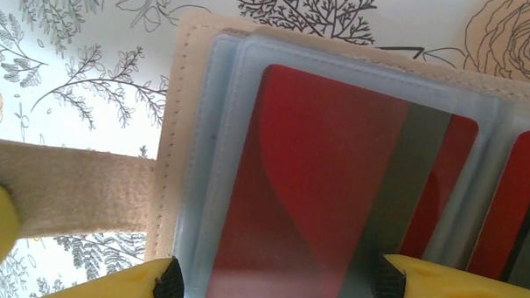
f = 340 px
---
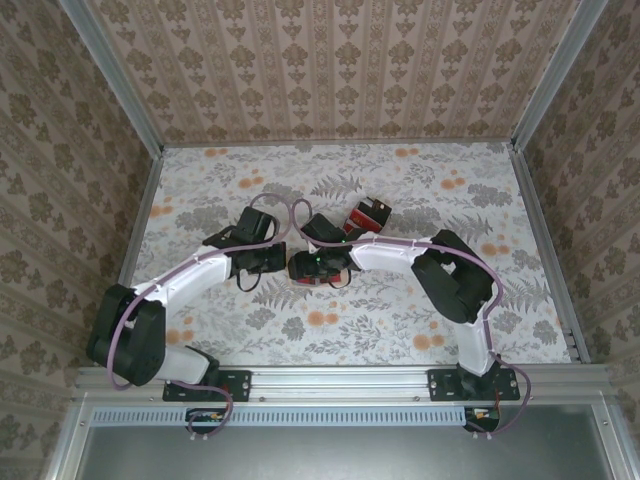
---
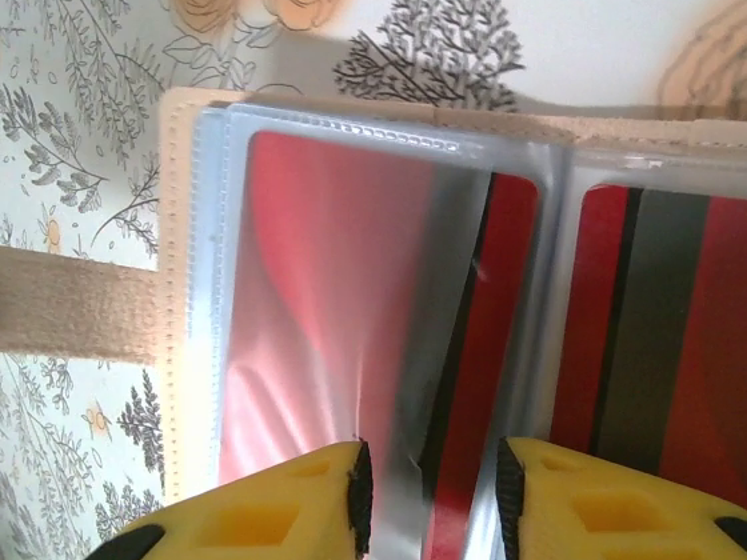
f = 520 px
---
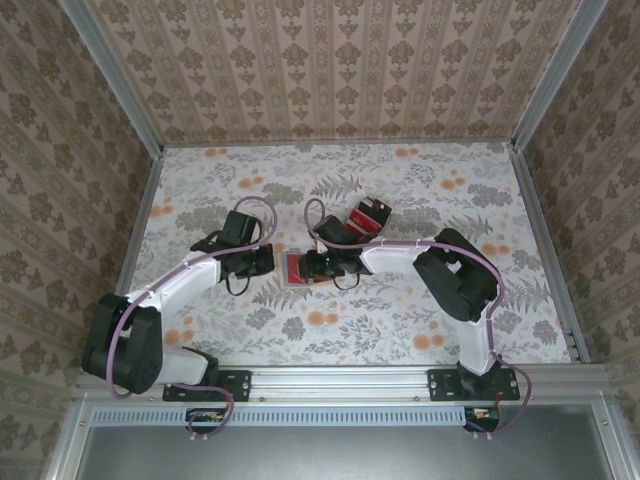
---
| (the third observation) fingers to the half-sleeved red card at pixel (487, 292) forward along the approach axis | 0.3 inches |
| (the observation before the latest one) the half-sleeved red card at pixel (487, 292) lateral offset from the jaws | 0.3 inches to the right |
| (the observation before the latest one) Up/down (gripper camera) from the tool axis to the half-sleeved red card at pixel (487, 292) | up |
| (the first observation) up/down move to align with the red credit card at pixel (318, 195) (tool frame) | 0.9 inches up |
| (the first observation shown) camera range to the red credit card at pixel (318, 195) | 3.4 inches |
